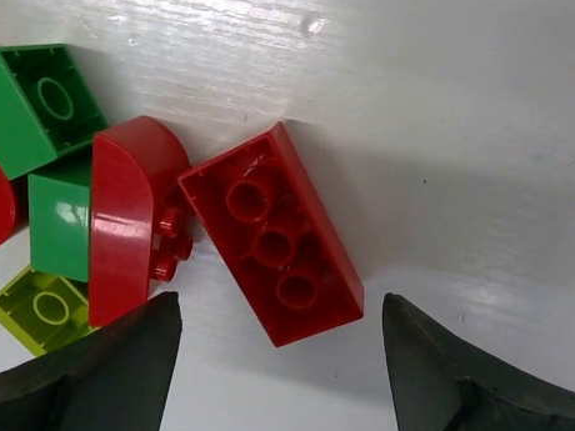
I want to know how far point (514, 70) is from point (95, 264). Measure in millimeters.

Roughly 135 millimeters

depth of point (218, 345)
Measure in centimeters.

Roughly 19.0 centimeters

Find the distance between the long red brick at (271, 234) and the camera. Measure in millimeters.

Roughly 147 millimeters

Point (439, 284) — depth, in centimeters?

Roughly 16.7 centimeters

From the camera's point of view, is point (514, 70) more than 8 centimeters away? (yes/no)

Yes

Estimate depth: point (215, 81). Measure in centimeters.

Roughly 15.5 centimeters

